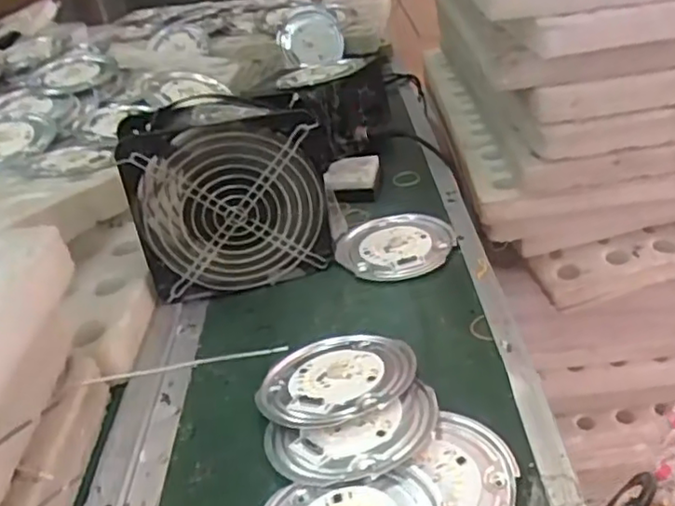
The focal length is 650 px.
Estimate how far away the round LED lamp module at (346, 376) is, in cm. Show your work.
Opposite edges: (257, 408), (413, 349)
True size ~ 11.3 cm
Apparent size = sqrt((413 - 257)**2 + (408 - 349)**2) = 167 px
Distance from the camera = focal length * true size / apparent size = 650 * 11.3 / 167 = 44.0 cm
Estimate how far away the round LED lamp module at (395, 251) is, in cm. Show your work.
Opposite edges: (334, 258), (456, 238)
True size ~ 11.2 cm
Apparent size = sqrt((456 - 334)**2 + (258 - 238)**2) = 124 px
Distance from the camera = focal length * true size / apparent size = 650 * 11.2 / 124 = 58.7 cm
